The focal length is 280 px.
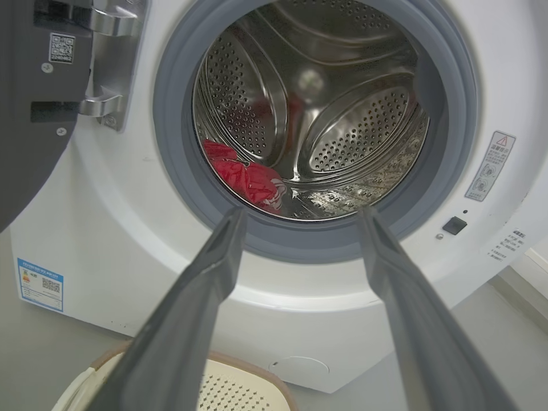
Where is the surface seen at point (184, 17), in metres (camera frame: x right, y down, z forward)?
(-0.080, -0.169, 0.253)

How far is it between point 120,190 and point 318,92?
0.467 metres

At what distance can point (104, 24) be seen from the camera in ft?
0.761

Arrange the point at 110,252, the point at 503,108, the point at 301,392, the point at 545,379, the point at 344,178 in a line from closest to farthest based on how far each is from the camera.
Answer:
1. the point at 503,108
2. the point at 110,252
3. the point at 301,392
4. the point at 344,178
5. the point at 545,379

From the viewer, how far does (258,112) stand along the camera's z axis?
0.688 metres

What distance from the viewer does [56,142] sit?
0.264 metres

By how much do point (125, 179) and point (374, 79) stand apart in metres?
0.544

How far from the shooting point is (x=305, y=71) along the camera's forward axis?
61.4 centimetres

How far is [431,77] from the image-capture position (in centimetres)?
27.5

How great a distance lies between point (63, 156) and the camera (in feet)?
1.068

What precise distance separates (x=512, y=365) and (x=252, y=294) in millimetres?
1135

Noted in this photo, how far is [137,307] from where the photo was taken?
0.465m

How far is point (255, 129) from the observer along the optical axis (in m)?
0.713

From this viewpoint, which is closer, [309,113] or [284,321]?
[284,321]

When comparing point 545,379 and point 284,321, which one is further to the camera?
point 545,379

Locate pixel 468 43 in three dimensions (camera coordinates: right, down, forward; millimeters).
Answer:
(175, -147, 226)

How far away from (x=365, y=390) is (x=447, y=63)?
0.711 m

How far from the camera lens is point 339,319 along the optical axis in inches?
17.03

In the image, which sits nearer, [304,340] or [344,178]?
[304,340]

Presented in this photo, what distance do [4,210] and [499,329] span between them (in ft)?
5.023

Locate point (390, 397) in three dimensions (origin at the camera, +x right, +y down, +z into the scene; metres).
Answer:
(0.284, 0.472, 0.658)

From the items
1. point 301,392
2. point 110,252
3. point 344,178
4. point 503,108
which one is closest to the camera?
point 503,108

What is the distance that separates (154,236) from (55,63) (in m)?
0.232
